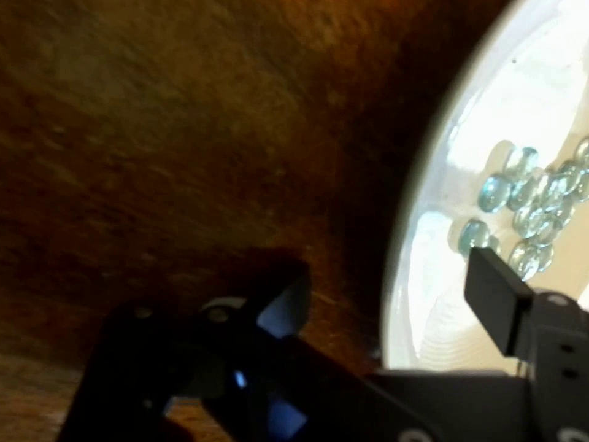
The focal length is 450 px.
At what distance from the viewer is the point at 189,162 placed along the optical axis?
0.113 m

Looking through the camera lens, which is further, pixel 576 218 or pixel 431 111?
pixel 576 218

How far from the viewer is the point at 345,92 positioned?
136mm

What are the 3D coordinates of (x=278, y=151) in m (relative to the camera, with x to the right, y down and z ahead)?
(-0.004, -0.020, 0.129)

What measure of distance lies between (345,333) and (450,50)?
0.375ft

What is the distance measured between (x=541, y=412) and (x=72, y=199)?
100 millimetres

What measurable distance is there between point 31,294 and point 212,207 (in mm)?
47

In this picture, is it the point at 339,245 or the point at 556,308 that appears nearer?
the point at 556,308

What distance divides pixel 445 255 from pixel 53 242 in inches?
5.99

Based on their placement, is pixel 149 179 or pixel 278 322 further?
pixel 278 322

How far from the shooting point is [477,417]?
8.3 cm

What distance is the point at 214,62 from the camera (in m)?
0.107

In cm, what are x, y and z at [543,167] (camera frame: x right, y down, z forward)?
(12.1, -2.6, 21.7)

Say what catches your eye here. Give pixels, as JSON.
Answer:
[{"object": "clear greenish beads", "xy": [547, 202]}, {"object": "plate", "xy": [409, 271]}]

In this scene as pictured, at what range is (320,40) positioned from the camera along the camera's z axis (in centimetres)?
12.4

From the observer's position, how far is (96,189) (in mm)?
101

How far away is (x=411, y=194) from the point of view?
0.127 metres

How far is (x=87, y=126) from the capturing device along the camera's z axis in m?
0.095
